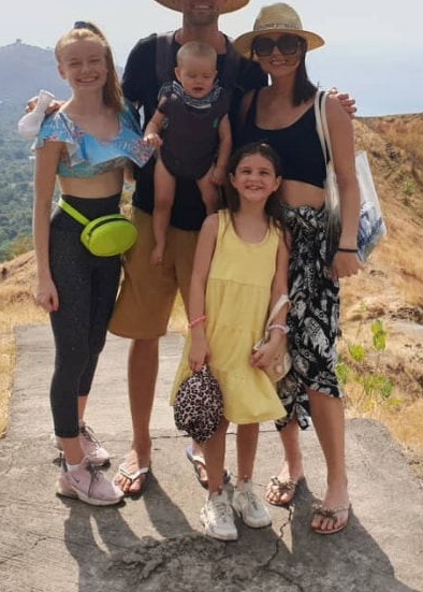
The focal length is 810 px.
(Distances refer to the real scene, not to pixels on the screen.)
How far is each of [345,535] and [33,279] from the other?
10449 millimetres

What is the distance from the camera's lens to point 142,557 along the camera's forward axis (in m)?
2.95

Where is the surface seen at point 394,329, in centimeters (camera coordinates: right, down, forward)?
(329, 60, 1455)

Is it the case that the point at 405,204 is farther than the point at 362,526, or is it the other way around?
the point at 405,204

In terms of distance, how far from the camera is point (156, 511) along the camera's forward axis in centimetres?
330

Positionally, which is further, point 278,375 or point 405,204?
point 405,204

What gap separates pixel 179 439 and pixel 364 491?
980 millimetres

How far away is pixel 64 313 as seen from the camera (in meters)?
3.10

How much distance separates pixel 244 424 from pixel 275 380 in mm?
242

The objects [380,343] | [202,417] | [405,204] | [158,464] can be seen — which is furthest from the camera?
[405,204]

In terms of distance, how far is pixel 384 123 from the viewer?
3744 centimetres

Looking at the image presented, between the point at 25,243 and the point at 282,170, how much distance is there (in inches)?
709

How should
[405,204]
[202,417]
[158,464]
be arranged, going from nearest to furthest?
[202,417], [158,464], [405,204]

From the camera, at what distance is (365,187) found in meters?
3.17

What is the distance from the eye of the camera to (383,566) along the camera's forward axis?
2.95 metres

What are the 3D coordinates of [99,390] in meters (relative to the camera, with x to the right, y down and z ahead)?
(-0.70, 0.59, 5.05)

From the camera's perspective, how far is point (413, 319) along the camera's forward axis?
15.9 meters

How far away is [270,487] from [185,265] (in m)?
1.02

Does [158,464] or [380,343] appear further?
[380,343]

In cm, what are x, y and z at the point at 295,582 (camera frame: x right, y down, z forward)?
(30, 101, 286)

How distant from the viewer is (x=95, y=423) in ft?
14.4

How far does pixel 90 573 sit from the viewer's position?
2886 mm

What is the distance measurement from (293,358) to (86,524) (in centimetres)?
104
